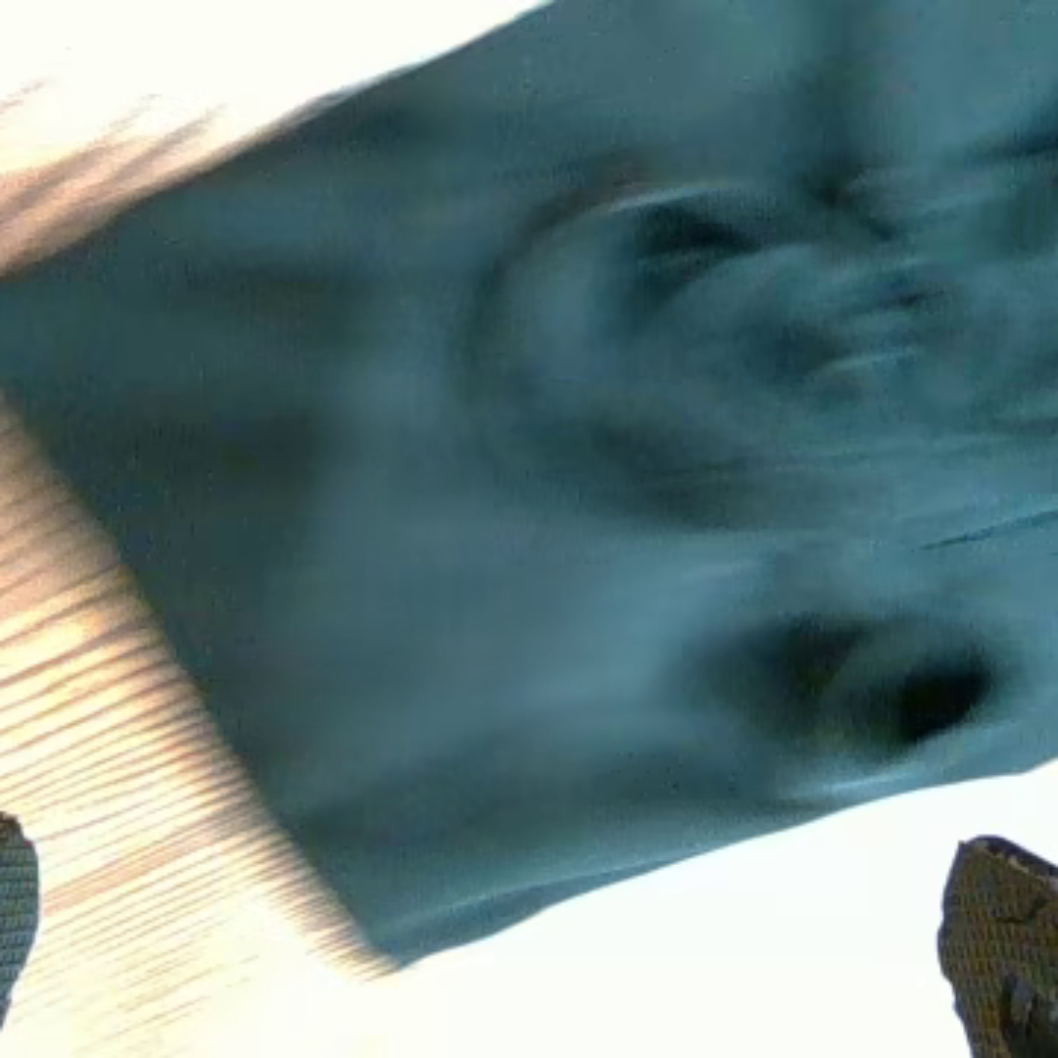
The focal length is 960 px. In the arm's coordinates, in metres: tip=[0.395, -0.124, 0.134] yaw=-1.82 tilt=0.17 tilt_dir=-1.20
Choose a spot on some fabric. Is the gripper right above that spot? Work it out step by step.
Fabric: at (739, 421)
Where the gripper would land: (413, 475)
Error right in the picture ≈ 0.074 m
Error up in the picture ≈ 0.012 m
Picture right, in the arm's axes = (cos(yaw), sin(yaw)) = (cos(-1.82), sin(-1.82)) = (-0.247, -0.969)
Picture up, in the arm's axes = (-sin(yaw), cos(yaw)) = (0.969, -0.247)
Move = error right · picture right + error up · picture up = 0.074 · (-0.247, -0.969) + 0.012 · (0.969, -0.247) = (-0.007, -0.075) m
New position = tip + move = (0.395, -0.124) + (-0.007, -0.075) = (0.388, -0.199) m
Distance to move = √((-0.007)² + (-0.075)²) = 0.075 m
Lined up (within 0.02 m)? 0.075 ≥ 0.02, so no
